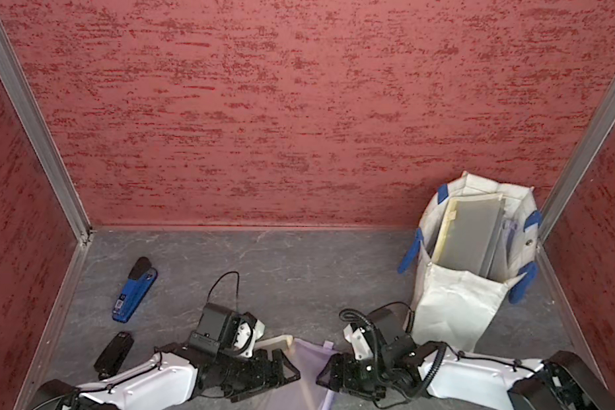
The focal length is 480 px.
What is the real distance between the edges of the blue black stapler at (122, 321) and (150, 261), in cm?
15.4
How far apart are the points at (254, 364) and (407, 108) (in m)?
0.607
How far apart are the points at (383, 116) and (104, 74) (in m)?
0.568
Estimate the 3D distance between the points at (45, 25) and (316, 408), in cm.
86.9
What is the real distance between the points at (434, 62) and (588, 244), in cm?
54.5
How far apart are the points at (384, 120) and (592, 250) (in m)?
0.547
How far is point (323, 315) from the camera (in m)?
1.067
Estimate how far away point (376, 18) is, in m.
0.851
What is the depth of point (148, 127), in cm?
103.9
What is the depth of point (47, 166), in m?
1.085
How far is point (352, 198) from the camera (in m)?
1.183
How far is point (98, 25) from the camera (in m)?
0.873
